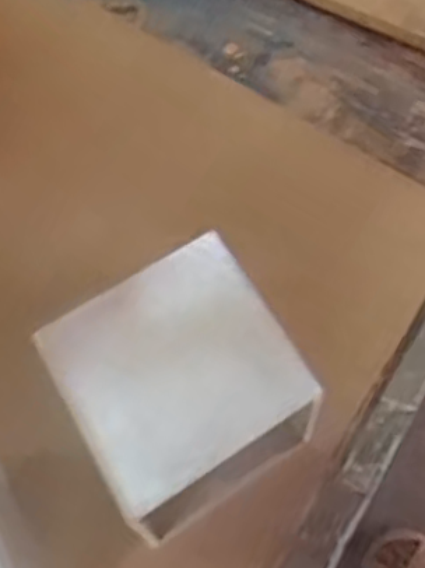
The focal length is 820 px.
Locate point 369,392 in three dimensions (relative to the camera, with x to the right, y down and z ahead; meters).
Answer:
(0.101, 0.067, 0.540)

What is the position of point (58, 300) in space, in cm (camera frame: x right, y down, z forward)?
(-10.7, 0.9, 59.1)

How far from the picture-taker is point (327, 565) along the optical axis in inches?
20.60

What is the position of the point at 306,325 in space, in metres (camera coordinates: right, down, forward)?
(0.065, 0.026, 0.573)

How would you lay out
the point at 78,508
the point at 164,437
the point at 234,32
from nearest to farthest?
the point at 164,437, the point at 78,508, the point at 234,32

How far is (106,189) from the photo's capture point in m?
0.593

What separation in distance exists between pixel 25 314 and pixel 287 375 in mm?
233

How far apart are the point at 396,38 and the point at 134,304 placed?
351 mm

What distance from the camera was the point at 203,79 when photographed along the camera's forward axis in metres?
0.614

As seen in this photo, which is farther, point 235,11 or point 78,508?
point 235,11

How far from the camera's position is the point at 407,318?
0.567m

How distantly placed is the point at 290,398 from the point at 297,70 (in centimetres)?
31.8

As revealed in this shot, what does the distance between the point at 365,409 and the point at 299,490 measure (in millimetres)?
63

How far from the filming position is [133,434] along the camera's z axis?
16.79 inches

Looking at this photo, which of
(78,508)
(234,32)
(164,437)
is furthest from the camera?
(234,32)

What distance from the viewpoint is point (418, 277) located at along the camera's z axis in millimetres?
563

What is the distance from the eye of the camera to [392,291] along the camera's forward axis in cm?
56.7

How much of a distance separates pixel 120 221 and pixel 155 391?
0.189 m

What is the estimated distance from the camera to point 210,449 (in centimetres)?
42.0

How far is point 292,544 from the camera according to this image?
1.717 ft

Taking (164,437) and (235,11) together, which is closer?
(164,437)

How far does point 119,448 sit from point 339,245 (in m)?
0.222

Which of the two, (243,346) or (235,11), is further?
(235,11)
